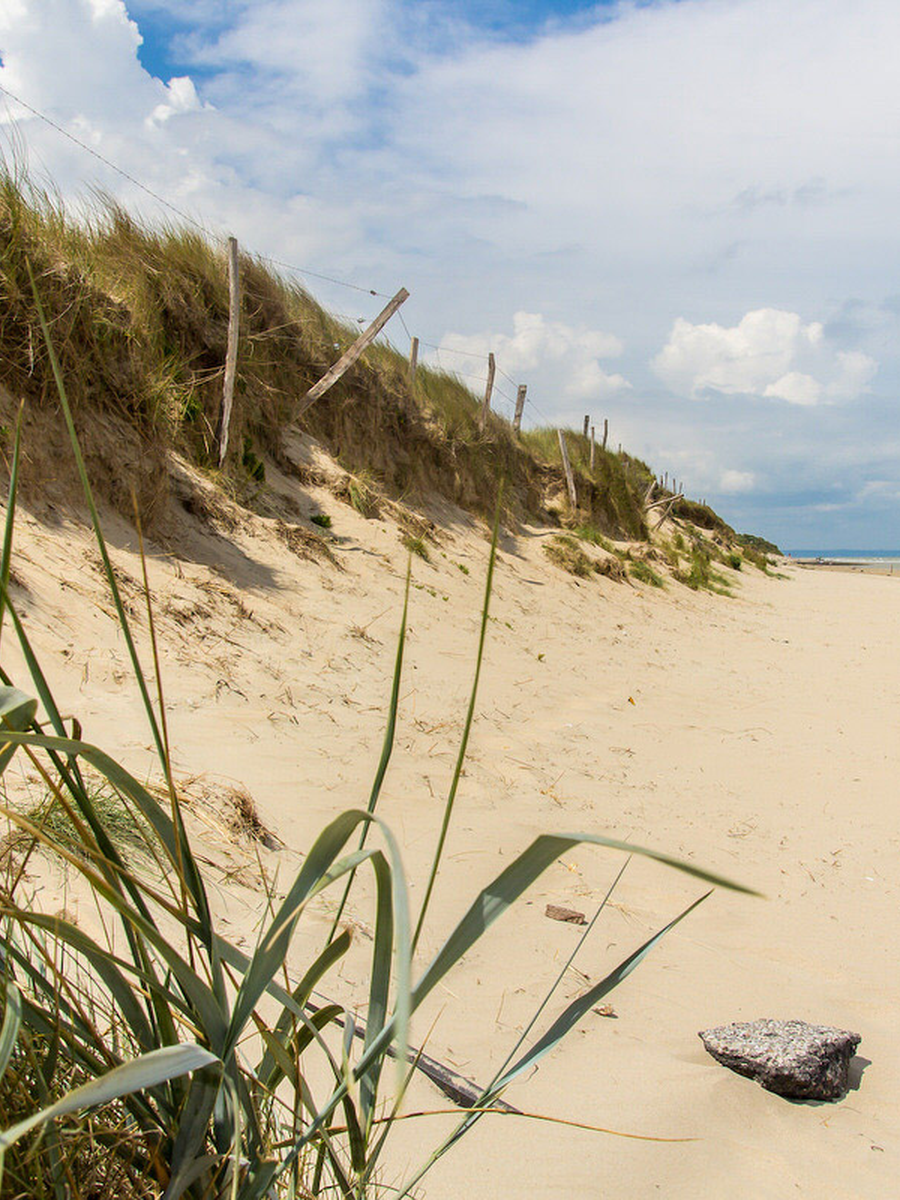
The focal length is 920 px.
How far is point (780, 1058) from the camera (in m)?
2.045
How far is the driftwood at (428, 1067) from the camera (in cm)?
161.6
